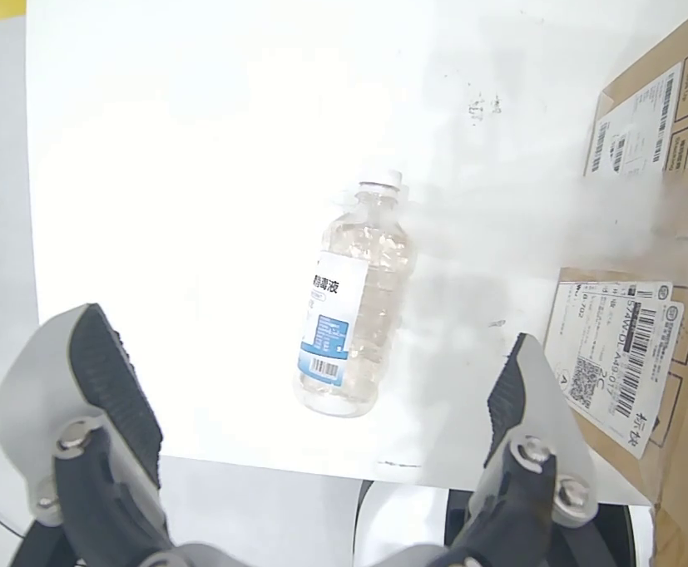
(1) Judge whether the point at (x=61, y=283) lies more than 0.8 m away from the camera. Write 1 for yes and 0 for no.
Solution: 0
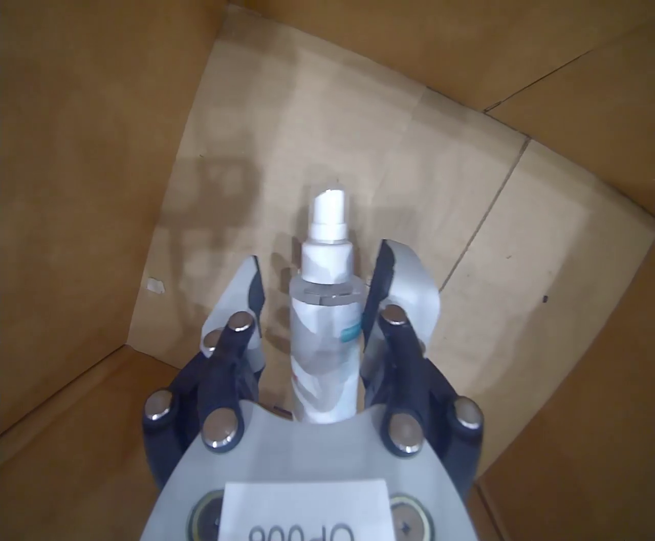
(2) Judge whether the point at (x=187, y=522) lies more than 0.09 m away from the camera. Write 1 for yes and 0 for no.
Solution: 0
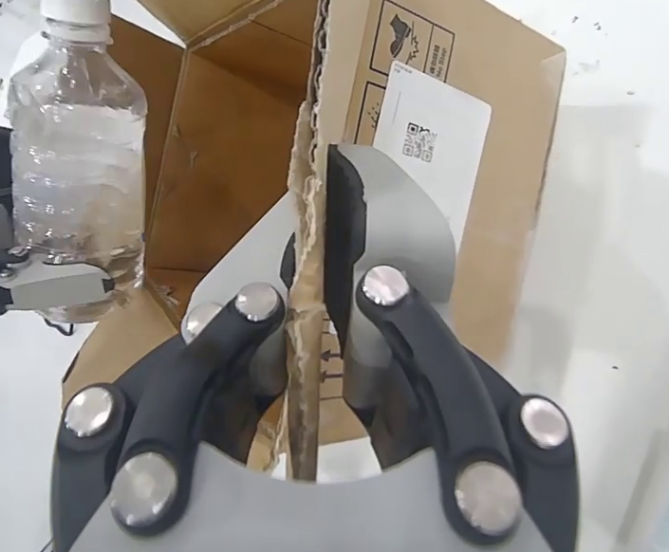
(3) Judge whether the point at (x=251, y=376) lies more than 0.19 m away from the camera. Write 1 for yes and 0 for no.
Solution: 0
